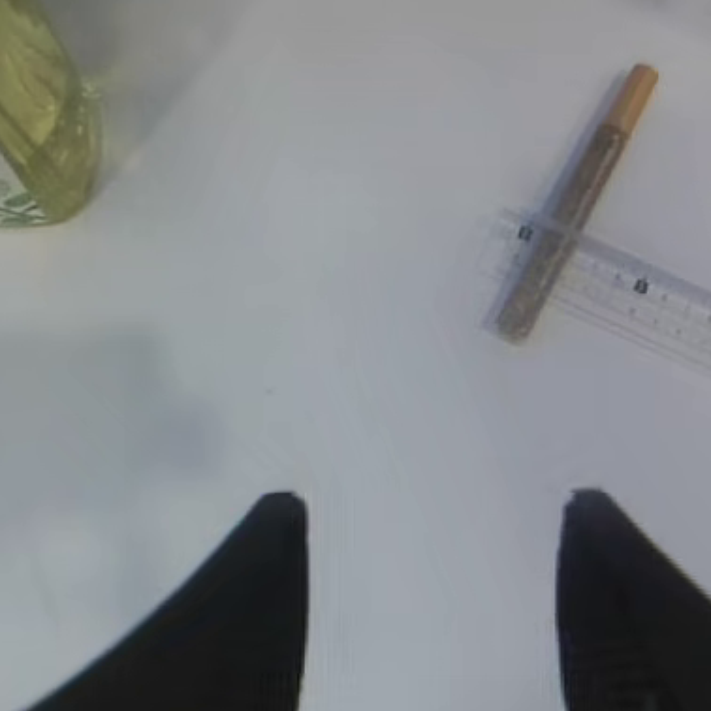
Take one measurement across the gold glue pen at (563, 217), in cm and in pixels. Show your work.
Physical size ~ 13.1 cm
Edge pixels: (504, 338), (639, 65)
Size in the image = sqrt((639 - 504)**2 + (338 - 65)**2) = 305 px
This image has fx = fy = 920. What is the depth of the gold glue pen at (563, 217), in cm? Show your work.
Distance from the camera = focal length * physical size / size in the image = 920 * 13.1 / 305 = 39.5 cm
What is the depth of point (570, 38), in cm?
39.4
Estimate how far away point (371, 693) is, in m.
0.33
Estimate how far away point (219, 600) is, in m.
0.09
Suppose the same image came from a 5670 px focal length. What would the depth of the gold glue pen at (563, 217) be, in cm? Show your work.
Distance from the camera = focal length * physical size / size in the image = 5670 * 13.1 / 305 = 243.5 cm
